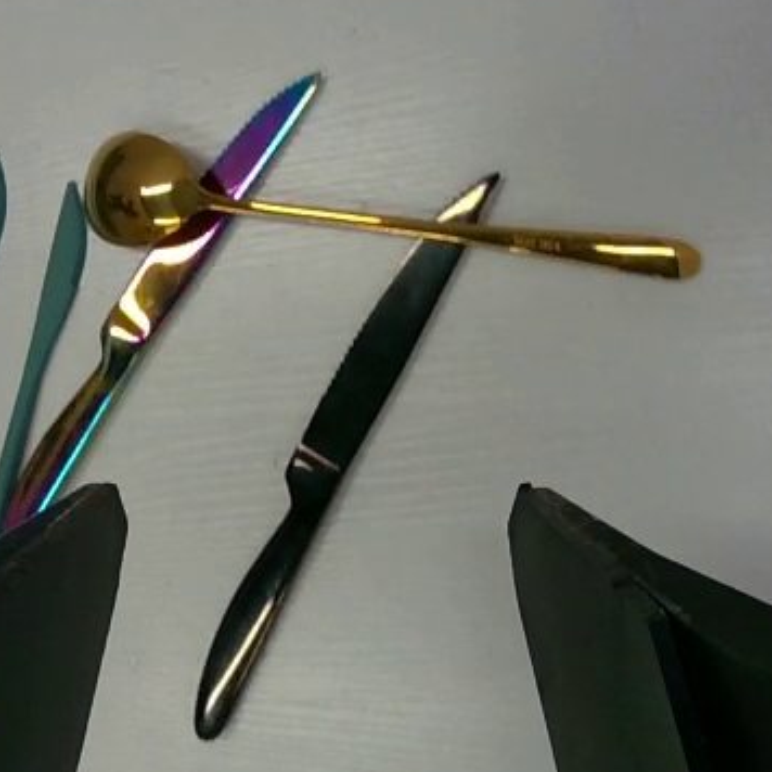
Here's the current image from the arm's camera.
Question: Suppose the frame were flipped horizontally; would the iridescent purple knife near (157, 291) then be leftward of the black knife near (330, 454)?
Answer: no

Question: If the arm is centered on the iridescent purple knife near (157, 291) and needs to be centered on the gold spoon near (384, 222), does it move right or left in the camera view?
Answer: right

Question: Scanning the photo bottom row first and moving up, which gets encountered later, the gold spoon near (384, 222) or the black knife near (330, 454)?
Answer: the gold spoon

